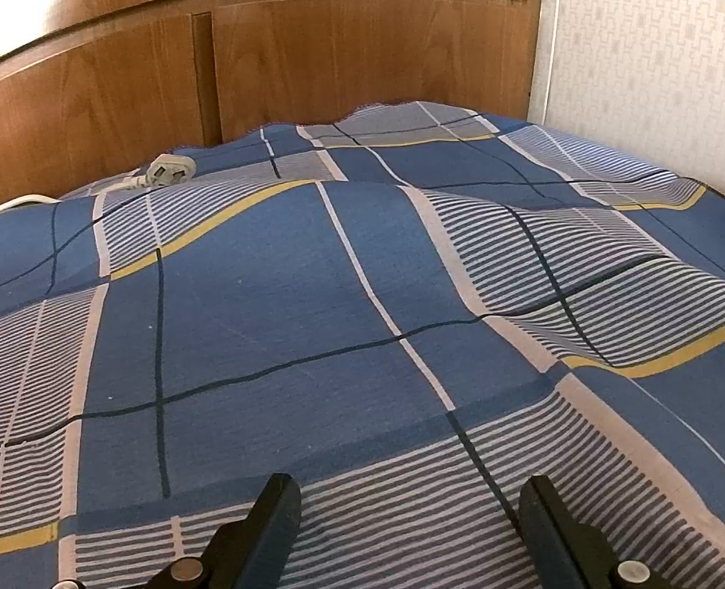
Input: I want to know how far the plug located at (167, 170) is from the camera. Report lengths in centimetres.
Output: 30 cm or so.
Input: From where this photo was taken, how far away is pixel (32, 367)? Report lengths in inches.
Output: It's about 6 in away.
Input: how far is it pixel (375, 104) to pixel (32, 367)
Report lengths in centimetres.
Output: About 41 cm.
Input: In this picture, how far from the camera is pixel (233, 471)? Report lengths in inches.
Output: It's roughly 5 in from the lens.
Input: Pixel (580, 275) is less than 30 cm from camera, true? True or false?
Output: True
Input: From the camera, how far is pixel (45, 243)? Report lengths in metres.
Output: Close to 0.24 m.
